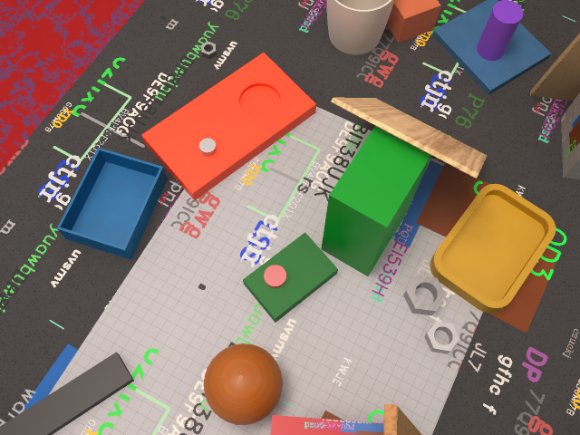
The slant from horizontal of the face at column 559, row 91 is 79°.
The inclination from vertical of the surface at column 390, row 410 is 74°.
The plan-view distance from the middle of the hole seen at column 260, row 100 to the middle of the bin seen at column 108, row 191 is 7.2 inches.
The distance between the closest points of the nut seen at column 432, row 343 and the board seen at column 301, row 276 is 3.9 inches.
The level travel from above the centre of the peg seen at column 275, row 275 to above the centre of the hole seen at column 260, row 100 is 7.7 inches.
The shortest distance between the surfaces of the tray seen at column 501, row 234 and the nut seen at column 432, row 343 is 1.2 inches.
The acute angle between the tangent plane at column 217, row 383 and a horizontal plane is 36°.
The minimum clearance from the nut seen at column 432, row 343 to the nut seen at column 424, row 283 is 0.3 inches.
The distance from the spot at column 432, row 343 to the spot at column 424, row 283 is 2.2 inches.
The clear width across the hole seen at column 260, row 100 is 1.7 inches.
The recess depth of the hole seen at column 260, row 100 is 0.2 inches.
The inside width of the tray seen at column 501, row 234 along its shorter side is 2.7 inches.
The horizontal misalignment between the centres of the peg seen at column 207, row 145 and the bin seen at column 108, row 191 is 4.2 inches.
